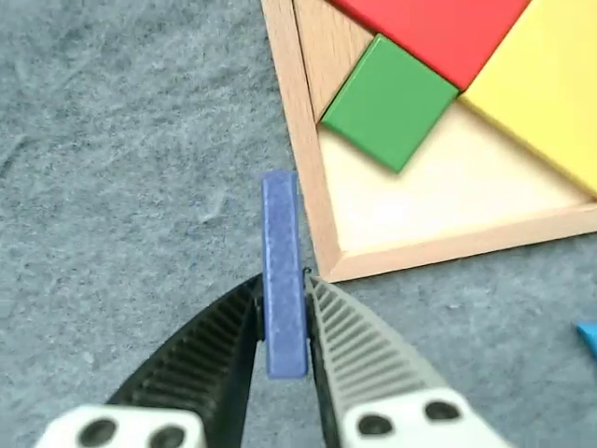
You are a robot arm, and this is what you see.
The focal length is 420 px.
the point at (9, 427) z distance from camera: 21 centimeters.
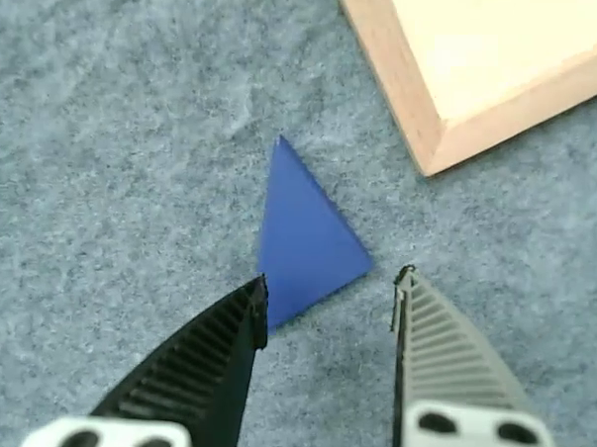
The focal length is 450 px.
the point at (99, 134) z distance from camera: 13 centimeters.
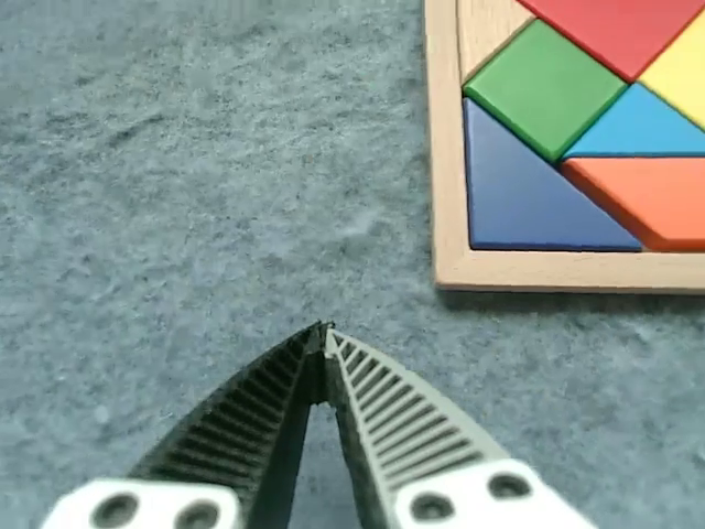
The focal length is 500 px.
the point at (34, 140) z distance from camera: 17 centimeters.
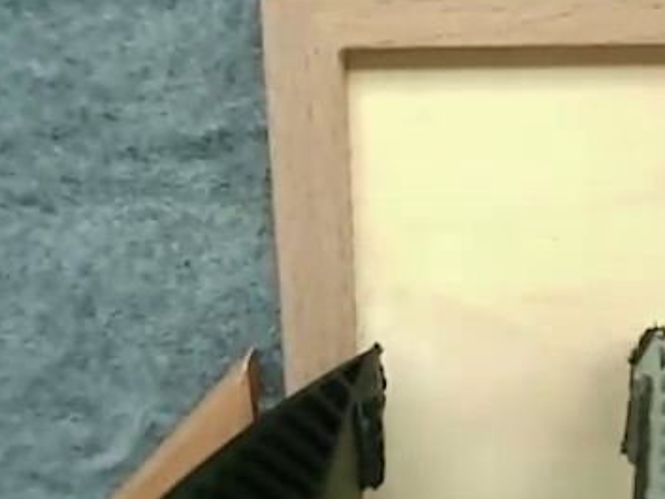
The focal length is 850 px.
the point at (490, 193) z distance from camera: 13 centimeters.
